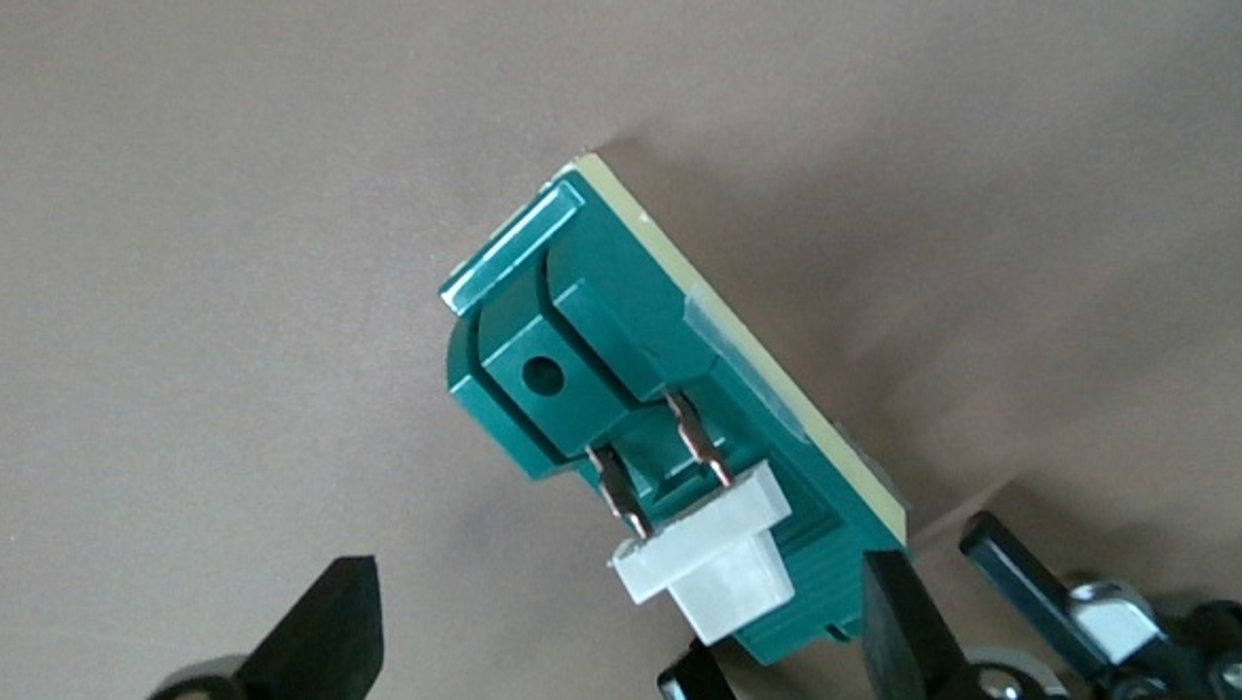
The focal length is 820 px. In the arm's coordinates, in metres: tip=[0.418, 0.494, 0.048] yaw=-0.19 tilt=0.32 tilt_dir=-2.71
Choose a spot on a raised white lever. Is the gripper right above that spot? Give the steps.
Raised white lever: pixel (704, 575)
Spot straight below the gripper: (627, 558)
Gap right in the picture ~ 0.016 m
Gap up in the picture ~ -0.002 m
Picture right, in the arm's axes = (cos(yaw), sin(yaw)) = (cos(-0.19), sin(-0.19)) = (0.982, -0.189)
Picture up, in the arm's axes = (-sin(yaw), cos(yaw)) = (0.189, 0.982)
Move = gap right * picture right + gap up * picture up = 0.016 * (0.982, -0.189) + (-0.002) * (0.189, 0.982) = (0.015, -0.005) m
Target = tip + move = (0.418, 0.494) + (0.015, -0.005) = (0.433, 0.489) m
Distance to move = sqrt(0.015**2 + (-0.005)**2) = 0.016 m
Lined up (within 0.02 m)? 0.016 < 0.02, so yes
